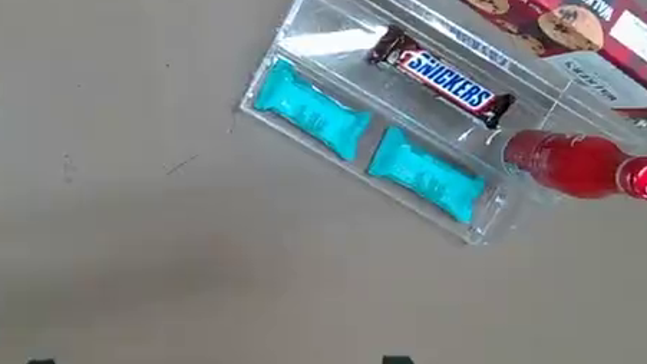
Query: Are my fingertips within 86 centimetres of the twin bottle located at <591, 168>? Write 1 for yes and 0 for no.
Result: 1
